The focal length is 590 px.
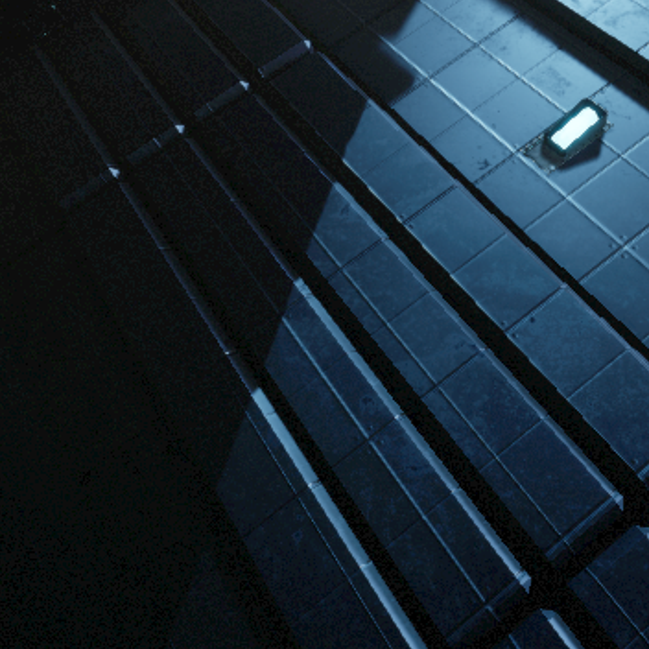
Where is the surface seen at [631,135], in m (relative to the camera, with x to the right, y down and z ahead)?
(3.20, -1.97, 5.74)

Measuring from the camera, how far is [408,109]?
656cm

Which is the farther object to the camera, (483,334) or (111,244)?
(111,244)

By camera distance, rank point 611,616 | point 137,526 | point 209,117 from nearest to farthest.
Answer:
point 611,616, point 137,526, point 209,117

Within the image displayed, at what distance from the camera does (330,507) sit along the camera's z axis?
507 centimetres

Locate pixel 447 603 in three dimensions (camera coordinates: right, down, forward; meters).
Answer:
(0.94, 2.06, 4.55)

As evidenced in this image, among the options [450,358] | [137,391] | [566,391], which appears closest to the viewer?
[566,391]

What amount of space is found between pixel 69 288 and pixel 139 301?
1.09 m

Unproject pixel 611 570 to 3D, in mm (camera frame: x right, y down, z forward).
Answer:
(2113, 1785, 4339)

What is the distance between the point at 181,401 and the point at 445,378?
245cm

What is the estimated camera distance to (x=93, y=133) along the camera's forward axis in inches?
291

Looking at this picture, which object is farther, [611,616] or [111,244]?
[111,244]

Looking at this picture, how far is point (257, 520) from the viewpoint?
5137 millimetres

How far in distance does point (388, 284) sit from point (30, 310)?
4.03 meters

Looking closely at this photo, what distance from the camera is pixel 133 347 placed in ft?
20.1

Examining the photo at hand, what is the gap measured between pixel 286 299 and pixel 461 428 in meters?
2.07

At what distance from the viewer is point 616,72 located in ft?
19.9

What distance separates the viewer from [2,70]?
8.19 m

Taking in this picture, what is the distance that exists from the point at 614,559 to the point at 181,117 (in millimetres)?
6582

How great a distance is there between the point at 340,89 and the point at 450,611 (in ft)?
17.5

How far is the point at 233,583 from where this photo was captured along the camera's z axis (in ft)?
17.1

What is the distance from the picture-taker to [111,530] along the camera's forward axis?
5.66 m

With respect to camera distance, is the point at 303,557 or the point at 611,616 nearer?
the point at 611,616
